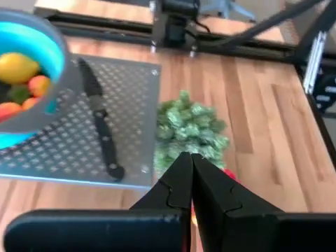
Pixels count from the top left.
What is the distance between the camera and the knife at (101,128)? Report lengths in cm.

29.7cm

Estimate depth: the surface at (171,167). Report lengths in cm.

8.8cm

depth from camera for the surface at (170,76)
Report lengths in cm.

56.8cm

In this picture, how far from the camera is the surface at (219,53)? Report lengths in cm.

63.5cm

